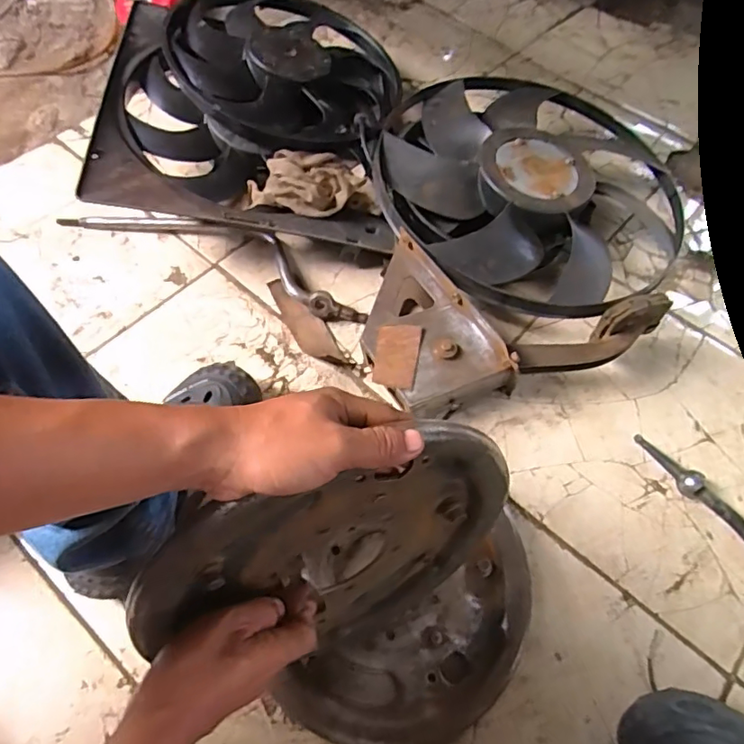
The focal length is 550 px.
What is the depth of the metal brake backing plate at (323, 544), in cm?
43.6
